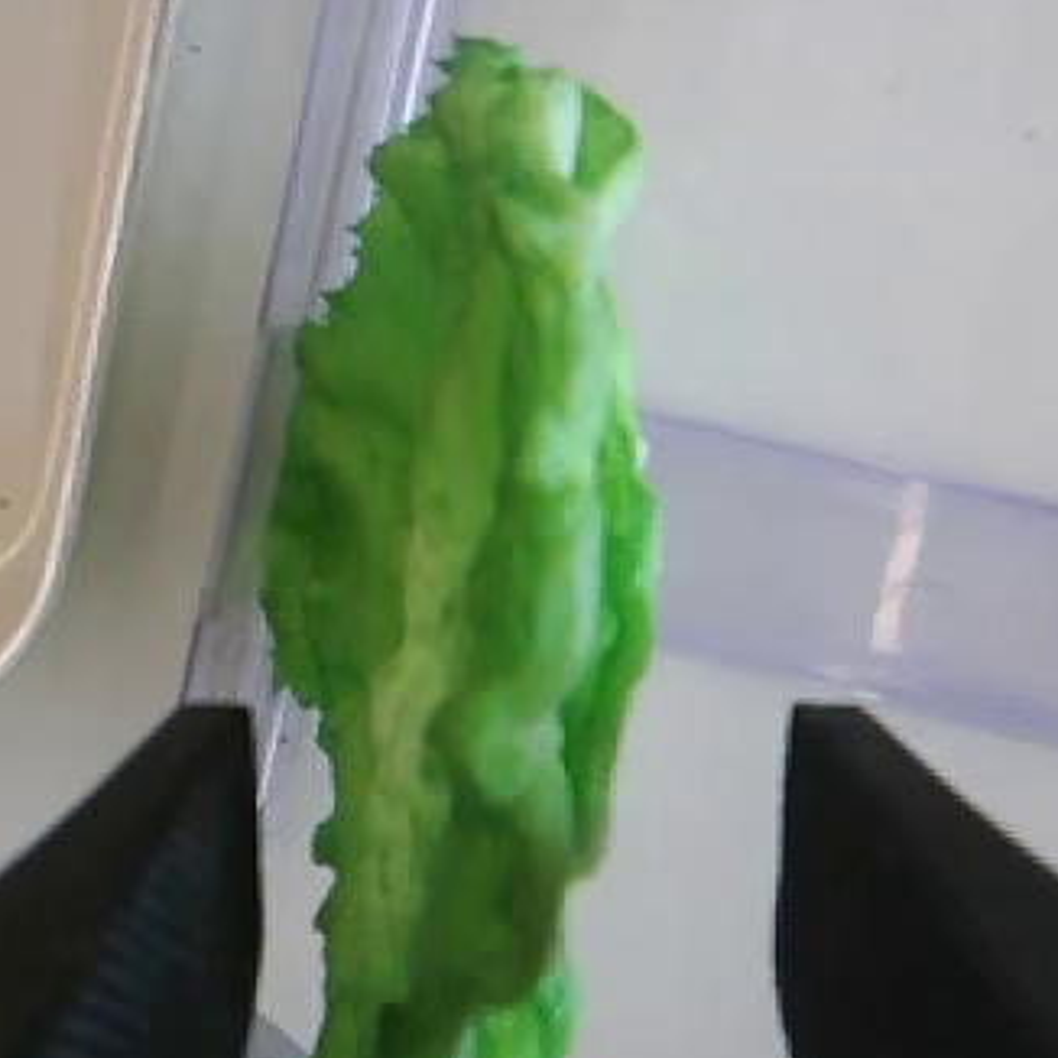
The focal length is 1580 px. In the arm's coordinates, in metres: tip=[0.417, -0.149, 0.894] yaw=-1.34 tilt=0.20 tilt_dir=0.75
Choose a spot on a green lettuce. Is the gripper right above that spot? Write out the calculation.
Green lettuce: at (459, 598)
Spot straight below the gripper: (520, 922)
Error right in the image ~ -0.004 m
Error up in the image ~ 0.026 m
Image right, in the arm's axes = (cos(yaw), sin(yaw)) = (cos(-1.34), sin(-1.34)) = (0.229, -0.973)
Image up, in the arm's axes = (-sin(yaw), cos(yaw)) = (0.973, 0.229)
Move = error right * image right + error up * image up = -0.004 * (0.229, -0.973) + 0.026 * (0.973, 0.229) = (0.024, 0.010) m
New position = tip + move = (0.417, -0.149) + (0.024, 0.010) = (0.441, -0.139) m
Distance to move = sqrt(0.024**2 + 0.010**2) = 0.026 m
Lined up (within 0.02 m)? 0.026 >= 0.02, so no
